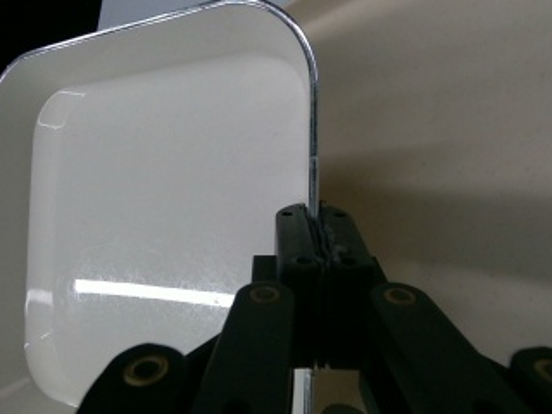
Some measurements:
Q1. What's the distance to the spot at pixel (x=392, y=297) from the camera position in centimetres? Number only.
A1. 7.1

Q2. What depth would a depth sensor at the camera report for the spot at pixel (x=404, y=88) in centimetres? Number only.
A2. 14.0

Q3. Depth of the spot at pixel (x=288, y=102) from the viewer in centimetres? Number only.
A3. 16.5

Q4. camera to the spot at pixel (x=164, y=223) distance pls
Give it in centimetres. Number only.
A4. 18.7

Q5. Between the spot at pixel (x=230, y=257) and the spot at pixel (x=288, y=102), what's the distance in centimetres? Number only.
A5. 7.4

